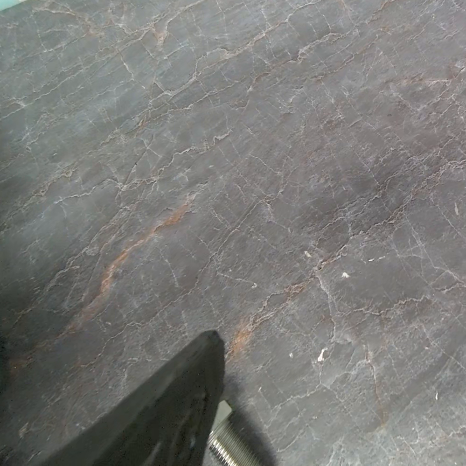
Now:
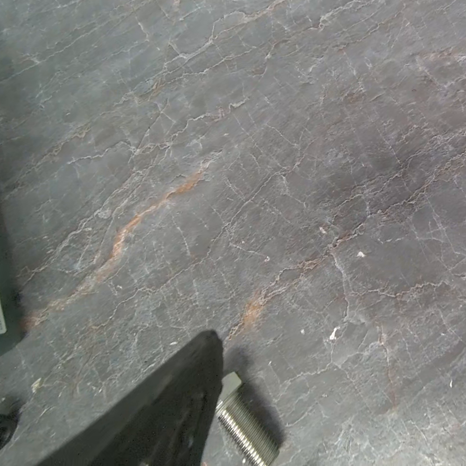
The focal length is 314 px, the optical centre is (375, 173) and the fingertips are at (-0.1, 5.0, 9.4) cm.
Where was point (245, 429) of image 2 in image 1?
[236, 458]
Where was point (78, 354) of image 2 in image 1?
[67, 394]
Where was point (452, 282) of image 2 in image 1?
[433, 297]
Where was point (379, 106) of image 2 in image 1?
[356, 131]
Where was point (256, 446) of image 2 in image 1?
out of view
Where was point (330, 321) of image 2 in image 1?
[317, 342]
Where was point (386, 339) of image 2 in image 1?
[372, 357]
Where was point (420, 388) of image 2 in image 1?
[407, 403]
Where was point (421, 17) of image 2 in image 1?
[393, 46]
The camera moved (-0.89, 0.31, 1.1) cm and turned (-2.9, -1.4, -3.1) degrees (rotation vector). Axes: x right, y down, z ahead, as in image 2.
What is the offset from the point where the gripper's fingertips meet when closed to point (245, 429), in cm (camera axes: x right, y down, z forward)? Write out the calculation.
In image 1: (236, 458)
Lens distortion: small
Without the rotation = (236, 458) rotated by (2.9, 1.4, 3.1) degrees = (237, 420)
Parallax in y = 420 - 429 = -9 px, too small to triangulate
Depth ≈ 17.3 cm
Right of the camera ≈ -7.2 cm
Down from the camera ≈ 13.2 cm
Offset = (right, down, depth) - fingertips = (-7.2, 13.2, 17.3) - (-0.1, 5.0, 9.4) = (-7.1, 8.2, 7.9) cm
Between the fingers? no
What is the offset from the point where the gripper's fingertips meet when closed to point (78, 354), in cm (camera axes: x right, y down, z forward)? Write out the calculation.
In image 1: (67, 394)
Lens distortion: small
Without the rotation = (67, 394) rotated by (2.9, 1.4, 3.1) degrees = (81, 351)
Parallax in x = 81 - 78 = 3 px, too small to triangulate
Depth ≈ 20.8 cm
Right of the camera ≈ -19.7 cm
Down from the camera ≈ 11.3 cm
Offset = (right, down, depth) - fingertips = (-19.7, 11.3, 20.8) - (-0.1, 5.0, 9.4) = (-19.6, 6.3, 11.4) cm
Between the fingers? no
